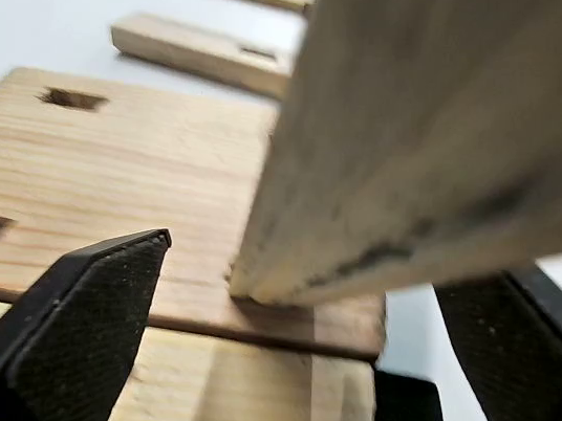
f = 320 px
Q1. Point [516, 342] is how far from the camera, in m? Answer in JSON.
A1. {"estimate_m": 0.059}

Q2. i need the depth for the board at pixel [150, 207]
(in m) Answer in JSON.
A2. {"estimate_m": 0.138}

Q3. What's the camera depth reading for point [452, 300], in m? Answer in JSON.
A3. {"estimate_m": 0.079}

Q4. How far is point [445, 52] from me, looking through this camera, in m? Answer in JSON.
A4. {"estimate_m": 0.034}

Q5. Give me the range from the camera to point [173, 73]. (in m) Answer in JSON.
A5. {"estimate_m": 0.240}

Q6. In three-dimensional space, how far apart are point [445, 52] and the board at pixel [150, 207], in m? Answer in JSON.
A6. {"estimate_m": 0.129}

